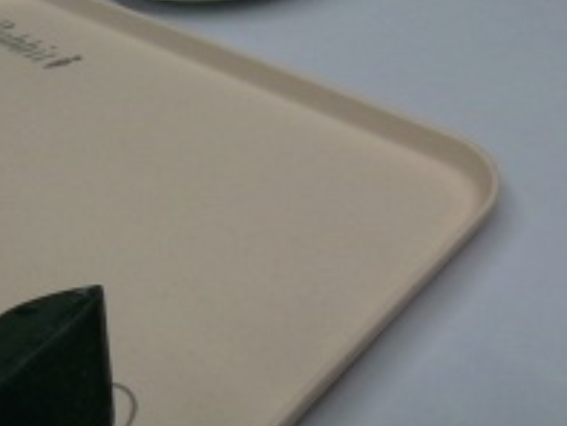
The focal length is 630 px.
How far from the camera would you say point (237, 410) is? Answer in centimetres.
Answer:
18.6 cm.
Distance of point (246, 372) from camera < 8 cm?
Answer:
No.
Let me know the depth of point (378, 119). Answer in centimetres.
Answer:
28.1 cm.
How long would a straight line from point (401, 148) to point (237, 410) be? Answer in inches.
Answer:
5.5 in.
